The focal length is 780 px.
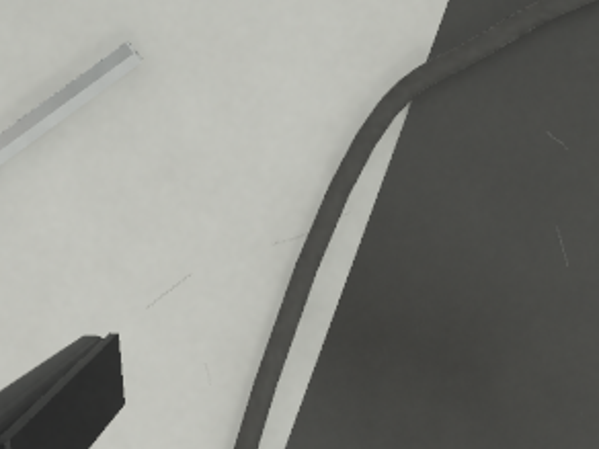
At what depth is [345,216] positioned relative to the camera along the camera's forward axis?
23.3 cm

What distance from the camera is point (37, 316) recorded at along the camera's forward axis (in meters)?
0.24

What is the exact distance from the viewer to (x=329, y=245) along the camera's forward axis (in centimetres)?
23.3

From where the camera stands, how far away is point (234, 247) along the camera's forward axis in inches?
9.33

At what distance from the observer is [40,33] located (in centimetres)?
25.1

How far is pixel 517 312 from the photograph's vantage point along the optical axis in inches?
8.77

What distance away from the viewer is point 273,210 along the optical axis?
9.31 inches

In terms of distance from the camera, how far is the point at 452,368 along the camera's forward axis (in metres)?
0.22

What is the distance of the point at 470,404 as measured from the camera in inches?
8.76
